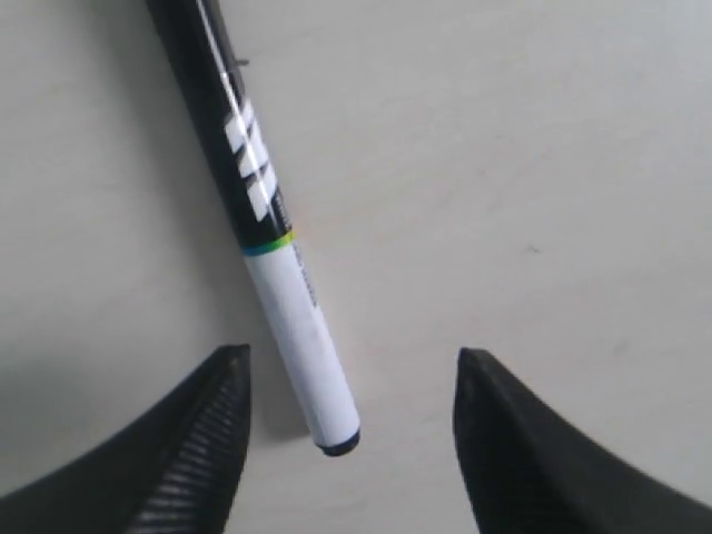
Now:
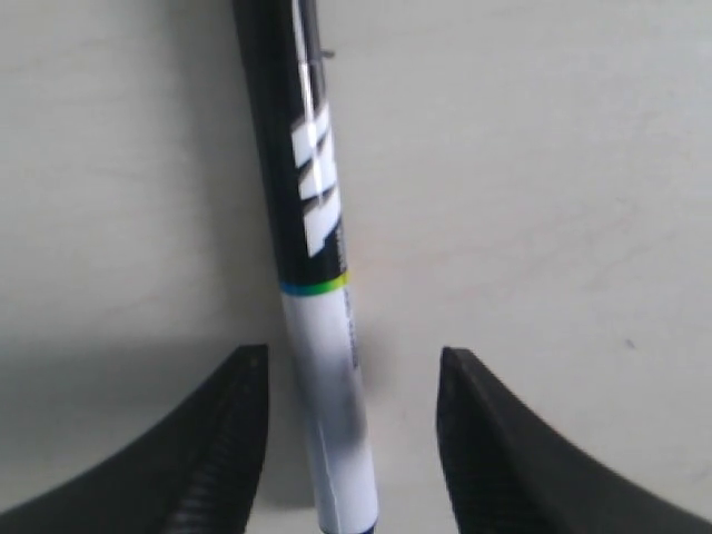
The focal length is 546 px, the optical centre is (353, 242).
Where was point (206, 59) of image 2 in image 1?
[147, 82]
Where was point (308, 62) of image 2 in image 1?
[227, 71]
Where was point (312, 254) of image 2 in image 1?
[259, 219]
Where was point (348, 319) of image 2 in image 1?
[301, 268]
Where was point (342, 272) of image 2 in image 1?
[287, 230]
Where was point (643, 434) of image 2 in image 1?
[562, 322]
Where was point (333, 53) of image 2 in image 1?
[247, 61]
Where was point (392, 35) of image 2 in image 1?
[289, 38]
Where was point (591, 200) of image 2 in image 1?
[475, 140]
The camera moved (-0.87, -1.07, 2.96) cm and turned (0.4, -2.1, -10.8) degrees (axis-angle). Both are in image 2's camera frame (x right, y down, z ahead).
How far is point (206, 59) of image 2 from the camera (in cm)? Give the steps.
Match in image 1: (147, 82)
Lens distortion: small
Without the rotation = (147, 82) rotated by (-0.4, 2.1, 10.8) degrees = (202, 55)
Shift in x = 202 - 206 = -4 px, too small to triangulate
Estimated depth ≈ 10.6 cm
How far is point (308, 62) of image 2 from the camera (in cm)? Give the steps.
Match in image 1: (227, 71)
Lens distortion: small
Without the rotation = (227, 71) rotated by (-0.4, 2.1, 10.8) degrees = (282, 58)
Shift in x = 282 - 308 = -26 px
Pixels from centre = 282 - 353 = -71 px
Depth = (focal length × move right - pixels from centre × move ahead) / shift = (546 × (-0.87) - (-71) × 2.96) / (-26) = (-475.02 - (-210.16)) / (-26) = -264.86 / (-26) = 10.2 cm
